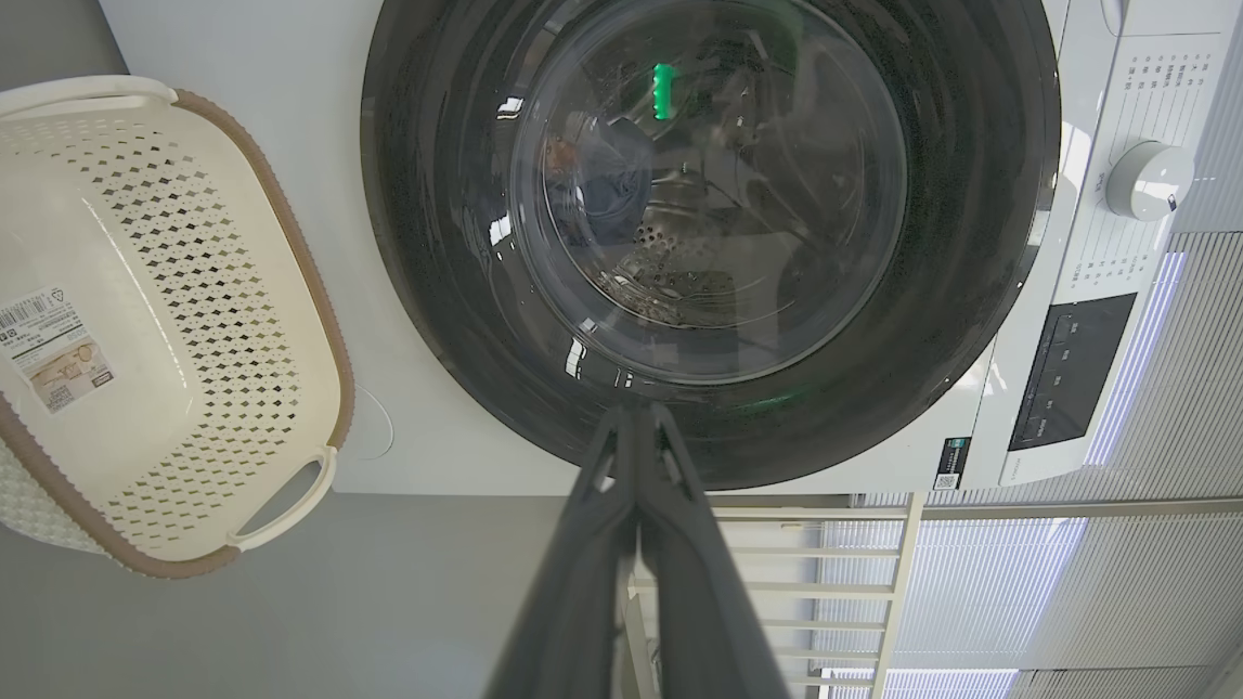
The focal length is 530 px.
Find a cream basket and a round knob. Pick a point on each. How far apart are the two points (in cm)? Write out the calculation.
Cream basket: at (158, 393), depth: about 41.2 cm
Round knob: at (1155, 169), depth: about 34.2 cm
Difference across the image: about 74.9 cm
Depth difference = 41.2 - 34.2 = 7.0 cm
Distance = sqrt(difference across the image^2 + depth difference^2) = sqrt(74.9^2 + 7.0^2) = 75.2 cm
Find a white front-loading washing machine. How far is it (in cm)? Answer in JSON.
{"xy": [708, 180], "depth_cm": 40.4}
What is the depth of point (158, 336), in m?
0.415
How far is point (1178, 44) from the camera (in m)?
0.316
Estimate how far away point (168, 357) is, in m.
0.422
